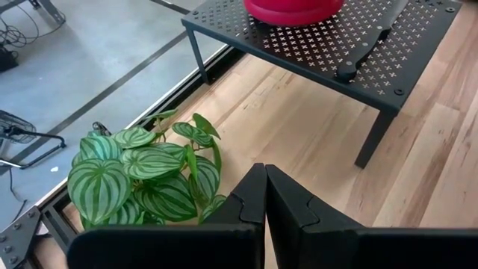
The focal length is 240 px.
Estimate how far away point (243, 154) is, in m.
0.381
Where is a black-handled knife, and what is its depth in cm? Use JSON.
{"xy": [377, 34], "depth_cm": 28.1}
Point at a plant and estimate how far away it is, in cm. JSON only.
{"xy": [133, 195], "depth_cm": 23.1}
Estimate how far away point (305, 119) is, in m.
0.403
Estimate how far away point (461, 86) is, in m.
0.406
